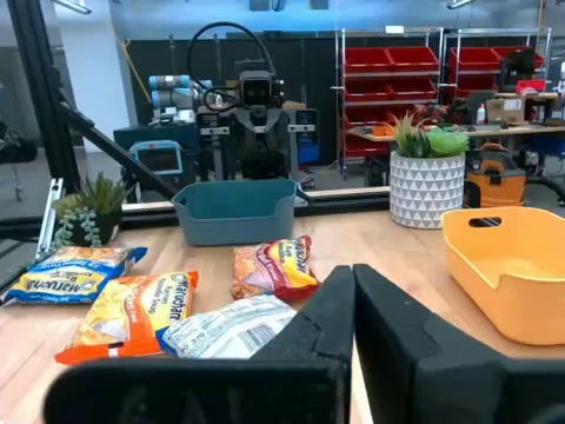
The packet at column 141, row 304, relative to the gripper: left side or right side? Pretty sure it's left.
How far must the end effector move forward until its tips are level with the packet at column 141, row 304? The packet at column 141, row 304 is 244 mm ahead.
